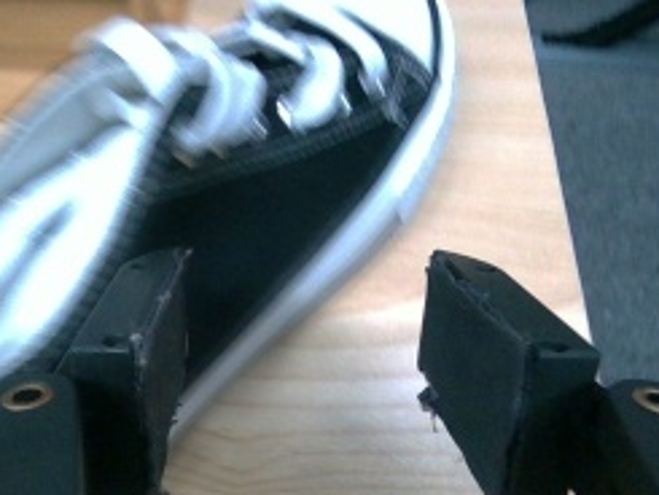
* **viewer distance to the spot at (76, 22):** 256 mm
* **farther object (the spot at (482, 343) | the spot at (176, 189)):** The spot at (176, 189)
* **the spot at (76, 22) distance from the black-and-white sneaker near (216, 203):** 168 mm
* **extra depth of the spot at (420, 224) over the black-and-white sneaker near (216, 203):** 64 mm
